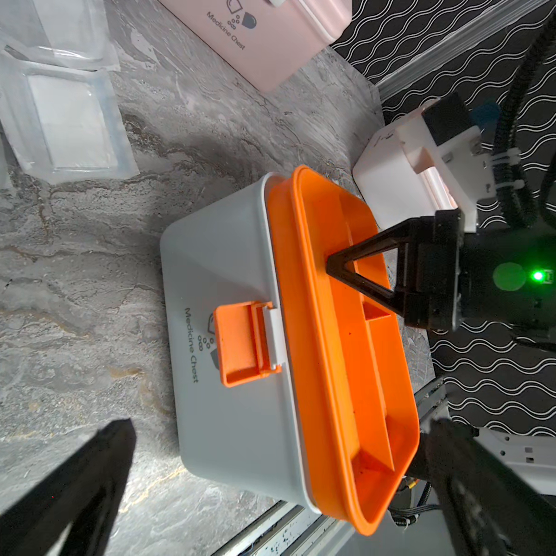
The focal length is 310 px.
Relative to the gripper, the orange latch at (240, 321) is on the left.
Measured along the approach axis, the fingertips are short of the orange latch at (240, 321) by ten centimetres.
